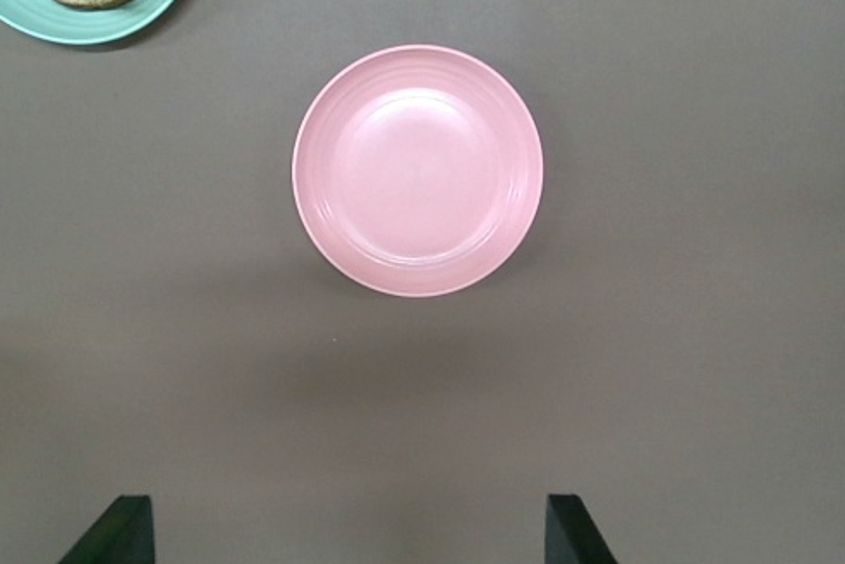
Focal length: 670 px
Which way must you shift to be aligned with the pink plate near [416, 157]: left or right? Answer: Right!
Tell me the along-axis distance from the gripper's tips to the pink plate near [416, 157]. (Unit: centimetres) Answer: About 38.8 centimetres along the axis.
